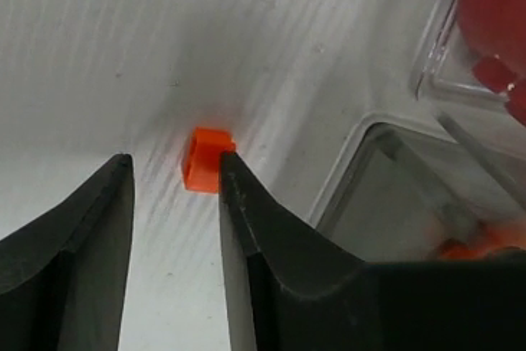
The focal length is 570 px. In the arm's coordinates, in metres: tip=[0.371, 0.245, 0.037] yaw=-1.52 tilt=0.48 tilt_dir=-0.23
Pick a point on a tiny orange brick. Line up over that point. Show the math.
Tiny orange brick: at (207, 158)
Where the gripper would land: (171, 148)
Error right in the picture ≈ 0.009 m
Error up in the picture ≈ 0.000 m
Picture right, in the arm's axes = (cos(yaw), sin(yaw)) = (cos(-1.52), sin(-1.52)) = (0.051, -0.999)
Picture up, in the arm's axes = (-sin(yaw), cos(yaw)) = (0.999, 0.051)
Move = error right × picture right + error up × picture up = 0.009 × (0.051, -0.999) + 0.000 × (0.999, 0.051) = (0.000, -0.009) m
Goal = tip + move = (0.371, 0.245) + (0.000, -0.009) = (0.371, 0.236) m
Length of the move = √(0.000² + (-0.009)²) = 0.009 m
Lined up before moving (within 0.02 m)? 0.009 < 0.02, so yes
